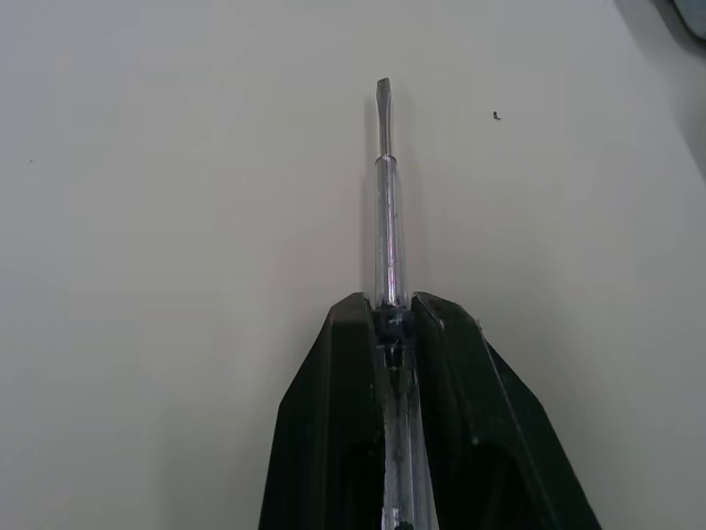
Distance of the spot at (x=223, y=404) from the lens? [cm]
9.3cm
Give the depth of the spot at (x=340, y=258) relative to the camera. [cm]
10.5cm
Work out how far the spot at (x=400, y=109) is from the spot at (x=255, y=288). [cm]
6.2cm
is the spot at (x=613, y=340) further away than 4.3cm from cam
Yes
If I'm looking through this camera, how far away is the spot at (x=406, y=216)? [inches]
4.3in
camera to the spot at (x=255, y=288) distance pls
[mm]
101mm
